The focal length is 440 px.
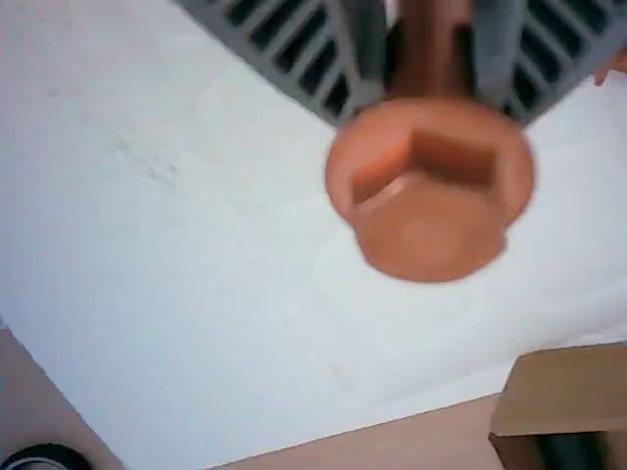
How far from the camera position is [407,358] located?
0.797 feet

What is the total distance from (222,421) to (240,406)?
1.2 cm

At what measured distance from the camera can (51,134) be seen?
0.232 metres

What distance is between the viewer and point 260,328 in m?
0.245

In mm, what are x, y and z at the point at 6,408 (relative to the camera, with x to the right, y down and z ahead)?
(-164, 93, 236)

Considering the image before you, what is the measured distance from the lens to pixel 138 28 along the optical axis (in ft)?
0.691

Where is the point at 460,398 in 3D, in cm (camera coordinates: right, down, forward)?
(8.2, 9.0, 24.7)

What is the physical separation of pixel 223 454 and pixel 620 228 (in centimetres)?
23.2

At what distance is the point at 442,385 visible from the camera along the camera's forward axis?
245mm

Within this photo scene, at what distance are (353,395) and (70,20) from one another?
0.241 meters

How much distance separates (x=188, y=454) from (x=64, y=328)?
0.328 feet

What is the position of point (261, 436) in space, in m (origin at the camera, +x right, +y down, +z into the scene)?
(-0.029, 0.114, 0.251)

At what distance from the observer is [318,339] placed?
24.3cm

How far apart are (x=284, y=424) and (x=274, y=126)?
16.5 cm

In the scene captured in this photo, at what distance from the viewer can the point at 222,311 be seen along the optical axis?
245 millimetres

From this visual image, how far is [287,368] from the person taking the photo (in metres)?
0.249

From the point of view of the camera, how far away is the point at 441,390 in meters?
0.246

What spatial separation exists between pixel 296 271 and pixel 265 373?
0.064 meters
